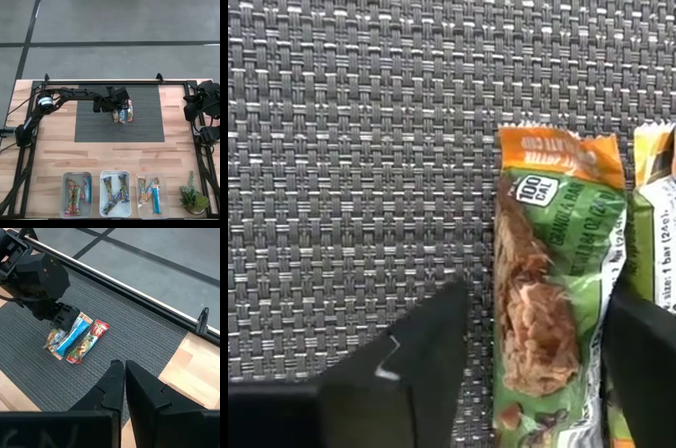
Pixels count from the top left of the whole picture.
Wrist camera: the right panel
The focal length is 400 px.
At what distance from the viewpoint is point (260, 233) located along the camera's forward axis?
0.11 m

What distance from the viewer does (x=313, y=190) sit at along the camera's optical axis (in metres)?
0.11

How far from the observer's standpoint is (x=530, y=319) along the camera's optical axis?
0.09 m

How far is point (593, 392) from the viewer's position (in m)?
0.09

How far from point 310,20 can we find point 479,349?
0.10 m

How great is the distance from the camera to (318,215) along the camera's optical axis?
108 mm

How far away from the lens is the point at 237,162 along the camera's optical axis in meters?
0.10

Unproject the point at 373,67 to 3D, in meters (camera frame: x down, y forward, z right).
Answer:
(-0.040, 0.105, -0.019)

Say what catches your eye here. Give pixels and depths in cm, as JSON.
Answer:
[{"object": "dark woven mat", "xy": [283, 187], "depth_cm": 10.7}]

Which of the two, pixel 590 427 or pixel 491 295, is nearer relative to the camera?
pixel 590 427

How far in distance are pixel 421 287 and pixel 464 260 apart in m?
0.01

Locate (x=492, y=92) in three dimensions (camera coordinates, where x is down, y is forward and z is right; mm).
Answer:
(-35, 108, 11)

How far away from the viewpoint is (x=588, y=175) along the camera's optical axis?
3.37 inches

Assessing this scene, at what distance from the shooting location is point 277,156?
10.6 cm

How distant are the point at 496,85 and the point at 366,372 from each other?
0.259ft

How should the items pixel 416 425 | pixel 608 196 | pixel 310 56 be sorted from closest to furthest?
pixel 416 425 → pixel 608 196 → pixel 310 56

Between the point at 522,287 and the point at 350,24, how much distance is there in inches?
3.03

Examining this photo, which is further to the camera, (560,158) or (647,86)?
(647,86)
